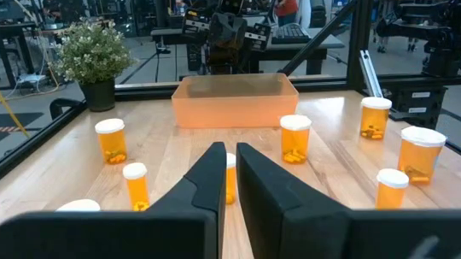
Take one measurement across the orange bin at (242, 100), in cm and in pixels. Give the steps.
Physical size ~ 23.8 cm
Opposite edges: (172, 102), (297, 99)
Size in pixels = sqrt((297 - 172)**2 + (102 - 99)**2) = 125 px
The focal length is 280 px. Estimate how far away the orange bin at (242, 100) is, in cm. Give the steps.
Distance from the camera = focal length * physical size / size in pixels = 280 * 23.8 / 125 = 53.3 cm
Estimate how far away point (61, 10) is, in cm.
407.2
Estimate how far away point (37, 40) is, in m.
3.865
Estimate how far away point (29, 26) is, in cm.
361.7
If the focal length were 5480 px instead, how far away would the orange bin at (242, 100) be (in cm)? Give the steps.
Distance from the camera = focal length * physical size / size in pixels = 5480 * 23.8 / 125 = 1043.4 cm
